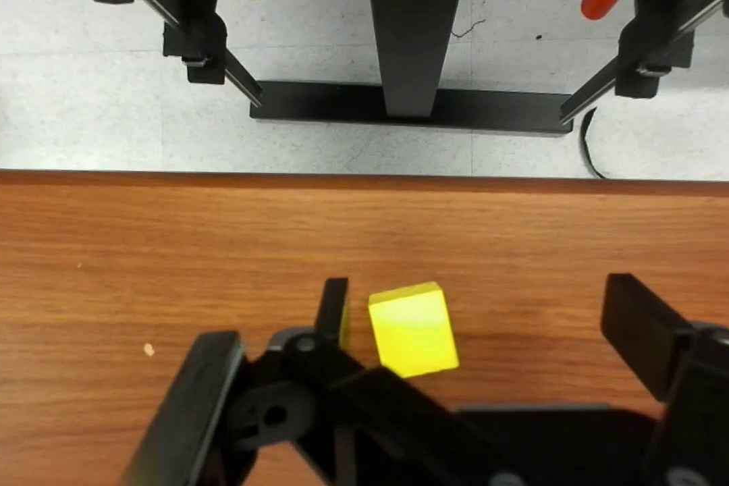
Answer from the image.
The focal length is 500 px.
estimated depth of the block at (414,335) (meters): 0.206
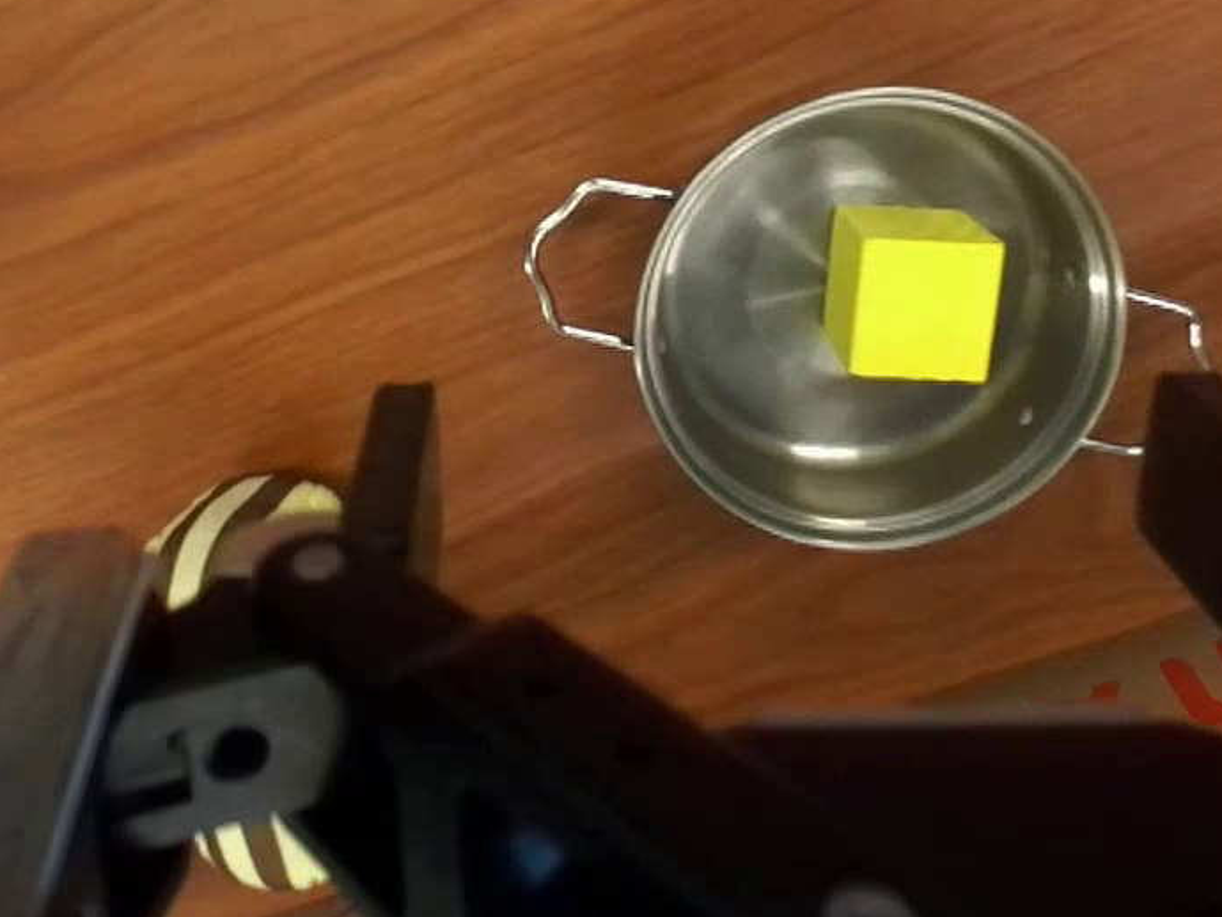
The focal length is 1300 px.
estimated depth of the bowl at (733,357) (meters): 0.307
